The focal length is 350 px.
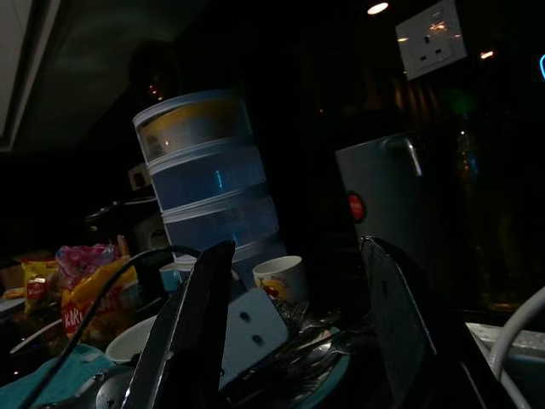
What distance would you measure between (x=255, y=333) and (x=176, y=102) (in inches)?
18.24

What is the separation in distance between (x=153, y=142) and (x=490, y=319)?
583 mm

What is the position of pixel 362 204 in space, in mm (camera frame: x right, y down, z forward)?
(116, 11, 464)

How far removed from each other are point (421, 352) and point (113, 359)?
19.29 inches

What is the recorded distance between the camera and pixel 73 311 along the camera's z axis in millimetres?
679

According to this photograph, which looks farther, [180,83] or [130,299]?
[130,299]

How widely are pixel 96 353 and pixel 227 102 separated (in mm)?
460

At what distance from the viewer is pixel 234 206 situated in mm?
641

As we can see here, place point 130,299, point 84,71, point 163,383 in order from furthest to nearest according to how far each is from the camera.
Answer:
point 84,71, point 130,299, point 163,383

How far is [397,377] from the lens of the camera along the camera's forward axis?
0.265 ft

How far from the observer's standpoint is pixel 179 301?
0.077 metres

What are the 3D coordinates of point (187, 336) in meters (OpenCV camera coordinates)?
(-0.018, 0.028, 0.067)

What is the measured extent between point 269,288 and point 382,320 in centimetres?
46.2

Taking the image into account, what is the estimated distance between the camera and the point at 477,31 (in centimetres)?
44.5

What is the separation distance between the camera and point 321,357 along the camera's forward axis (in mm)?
372

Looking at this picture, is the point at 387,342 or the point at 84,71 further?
the point at 84,71

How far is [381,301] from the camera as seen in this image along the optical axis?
9.5 cm

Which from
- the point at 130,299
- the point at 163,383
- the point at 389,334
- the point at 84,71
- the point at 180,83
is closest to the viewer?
the point at 163,383

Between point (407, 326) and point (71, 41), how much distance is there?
2.907 feet

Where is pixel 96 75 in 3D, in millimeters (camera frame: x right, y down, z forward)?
(-483, -323, 912)

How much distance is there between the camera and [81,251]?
28.97 inches

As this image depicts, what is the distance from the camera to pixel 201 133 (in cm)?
60.8

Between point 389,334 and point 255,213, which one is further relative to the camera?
point 255,213
